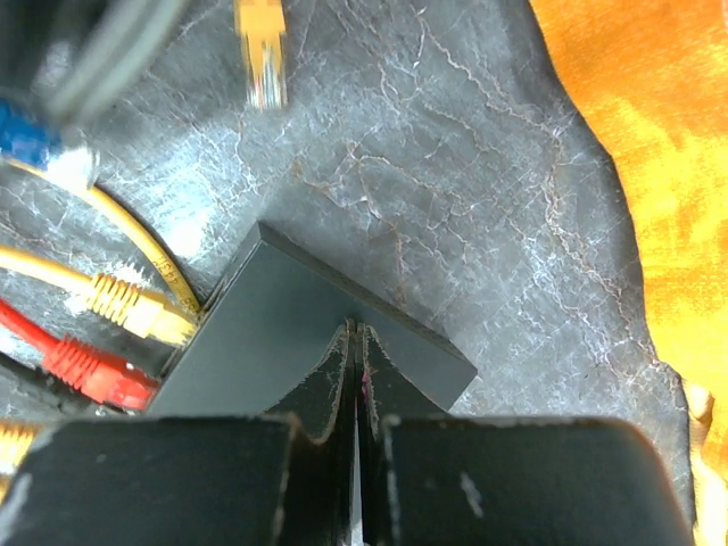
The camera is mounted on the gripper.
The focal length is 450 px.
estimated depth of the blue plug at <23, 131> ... 12.5 cm.
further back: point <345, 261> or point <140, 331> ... Point <345, 261>.
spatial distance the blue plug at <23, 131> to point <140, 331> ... 6.6 cm.
